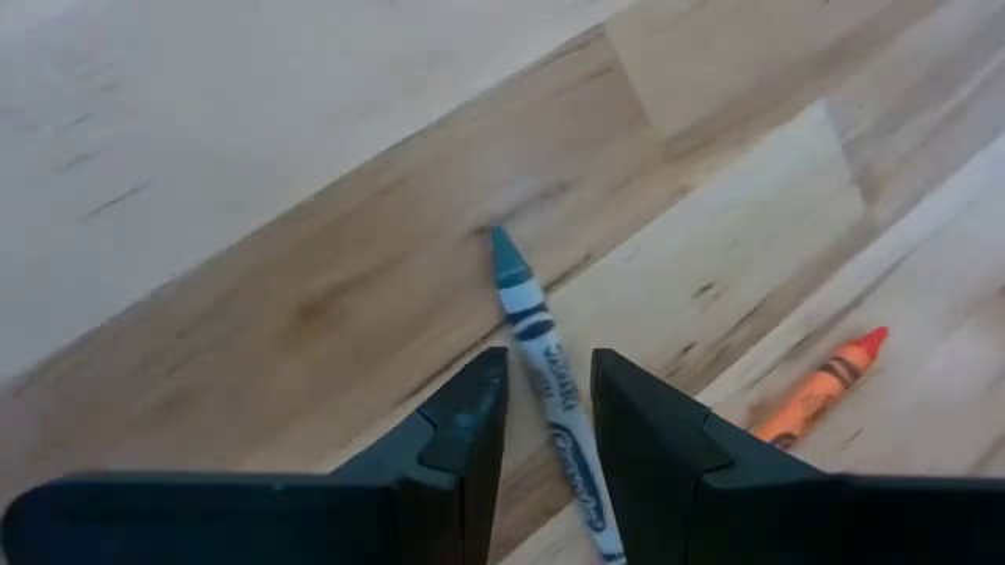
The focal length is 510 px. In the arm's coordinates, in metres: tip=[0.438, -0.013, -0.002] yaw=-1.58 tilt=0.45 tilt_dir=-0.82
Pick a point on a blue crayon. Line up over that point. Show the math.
Blue crayon: at (534, 336)
Spot straight below the gripper: (552, 375)
Offset right in the picture ≈ -0.005 m
Offset up in the picture ≈ 0.009 m
Picture right, in the arm's axes = (cos(yaw), sin(yaw)) = (cos(-1.58), sin(-1.58)) = (-0.009, -1.000)
Picture up, in the arm's axes = (-sin(yaw), cos(yaw)) = (1.000, -0.009)
Move = offset right * picture right + offset up * picture up = -0.005 * (-0.009, -1.000) + 0.009 * (1.000, -0.009) = (0.009, 0.005) m
Target = tip + move = (0.438, -0.013) + (0.009, 0.005) = (0.447, -0.008) m
Length of the move = sqrt(0.009^2 + 0.005^2) = 0.010 m
Lined up before moving (within 0.02 m)? 0.010 < 0.02, so yes
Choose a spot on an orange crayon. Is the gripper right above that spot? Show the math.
Orange crayon: at (820, 385)
Spot straight below the gripper: (552, 375)
Offset right in the picture ≈ 0.076 m
Offset up in the picture ≈ -0.008 m
Picture right, in the arm's axes = (cos(yaw), sin(yaw)) = (cos(-1.58), sin(-1.58)) = (-0.009, -1.000)
Picture up, in the arm's axes = (-sin(yaw), cos(yaw)) = (1.000, -0.009)
Move = offset right * picture right + offset up * picture up = 0.076 * (-0.009, -1.000) + (-0.008) * (1.000, -0.009) = (-0.009, -0.076) m
Target = tip + move = (0.438, -0.013) + (-0.009, -0.076) = (0.429, -0.089) m
Length of the move = sqrt((-0.009)^2 + (-0.076)^2) = 0.077 m
Lined up (within 0.02 m)? 0.077 >= 0.02, so no
